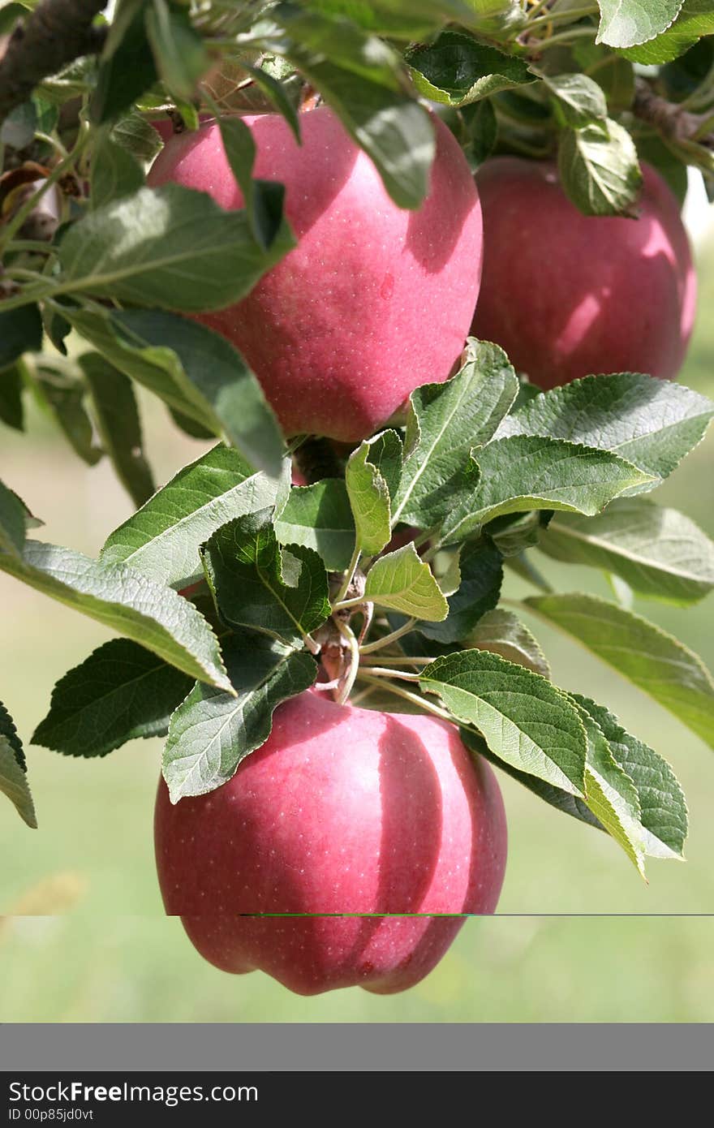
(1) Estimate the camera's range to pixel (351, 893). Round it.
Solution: It's about 42 cm away.
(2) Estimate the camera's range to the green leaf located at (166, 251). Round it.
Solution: It's about 33 cm away.
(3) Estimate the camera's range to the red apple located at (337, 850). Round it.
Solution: It's about 42 cm away.
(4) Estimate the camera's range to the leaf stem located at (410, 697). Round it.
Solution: It's about 45 cm away.
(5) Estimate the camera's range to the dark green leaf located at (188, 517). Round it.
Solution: It's about 41 cm away.
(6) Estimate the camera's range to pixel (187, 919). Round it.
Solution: It's about 44 cm away.
